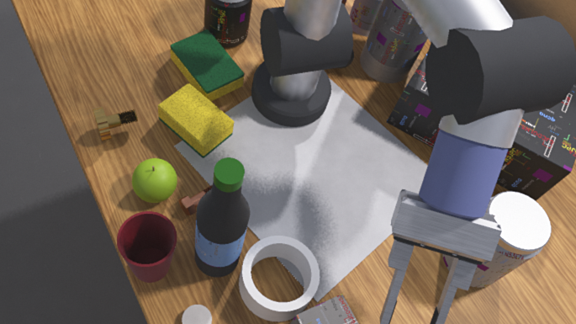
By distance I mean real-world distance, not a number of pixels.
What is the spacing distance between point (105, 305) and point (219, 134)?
0.846 meters

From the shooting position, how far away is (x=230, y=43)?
2.939 feet

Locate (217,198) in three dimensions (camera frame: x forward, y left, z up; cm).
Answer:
(55.1, 7.2, -3.7)

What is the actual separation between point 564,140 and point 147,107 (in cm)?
60.8

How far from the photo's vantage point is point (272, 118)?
834 millimetres

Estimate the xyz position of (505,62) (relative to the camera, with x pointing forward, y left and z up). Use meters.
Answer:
(0.506, -0.197, 0.090)

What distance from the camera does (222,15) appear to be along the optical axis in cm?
84.2

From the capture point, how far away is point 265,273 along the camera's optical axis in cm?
72.2

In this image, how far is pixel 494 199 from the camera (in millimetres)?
680

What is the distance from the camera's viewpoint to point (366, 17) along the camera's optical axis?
93.9 centimetres

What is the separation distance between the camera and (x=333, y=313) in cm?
63.4

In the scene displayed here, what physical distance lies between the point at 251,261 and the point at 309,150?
224mm

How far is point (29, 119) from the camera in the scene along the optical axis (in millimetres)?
1650

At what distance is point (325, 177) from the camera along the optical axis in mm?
812

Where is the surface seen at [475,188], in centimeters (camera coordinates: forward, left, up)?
(55.3, -18.5, -2.7)
